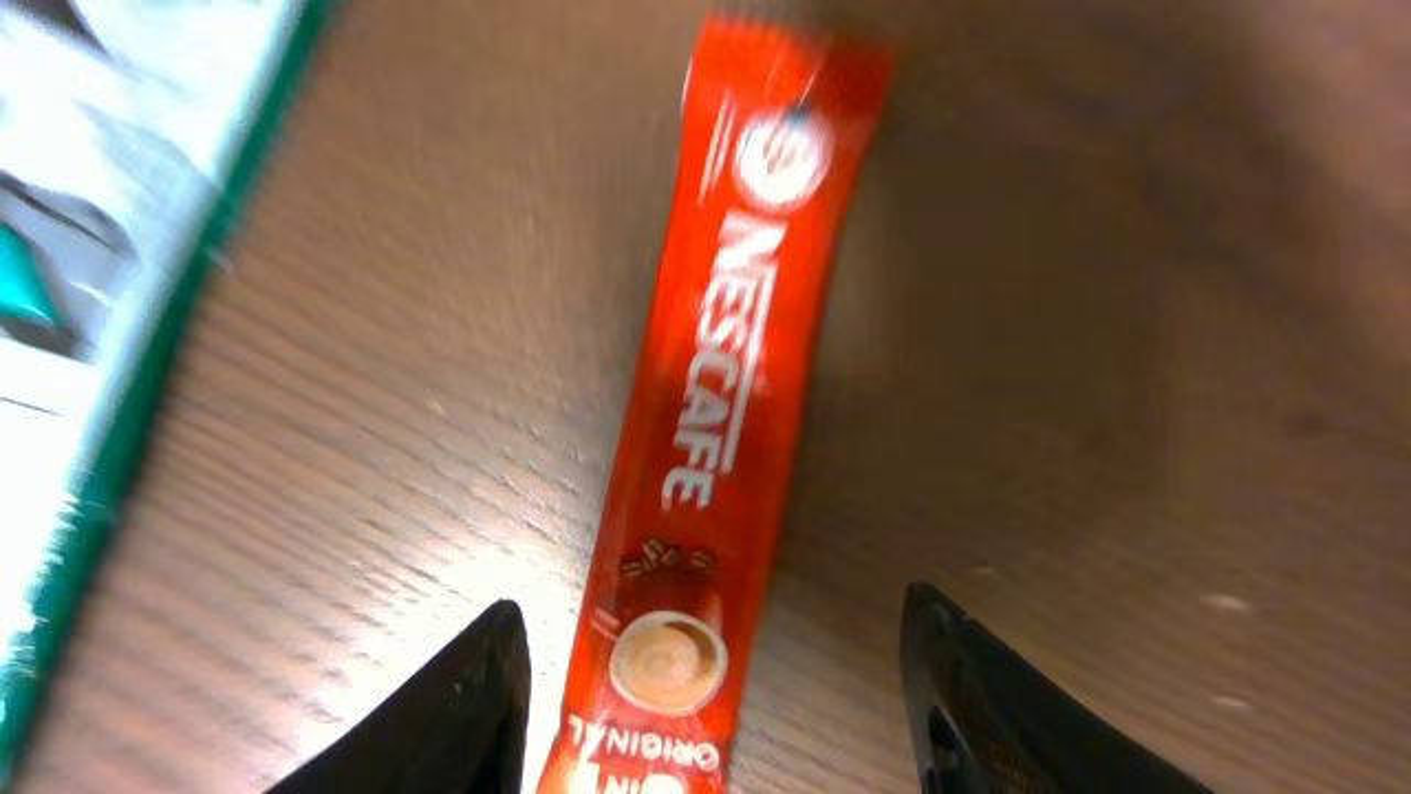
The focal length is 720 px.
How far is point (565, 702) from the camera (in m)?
0.12
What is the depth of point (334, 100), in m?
0.12
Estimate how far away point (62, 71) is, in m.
0.11
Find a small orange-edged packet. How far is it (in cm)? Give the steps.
Position in the image: (785, 89)
Edge pixels: (630, 402), (796, 440)
Size in pixels = sqrt((796 - 630)^2 + (440 - 402)^2) = 170 px
True size ≈ 2.9 cm
Distance = focal length * true size / size in pixels = 720 * 2.9 / 170 = 12.3 cm
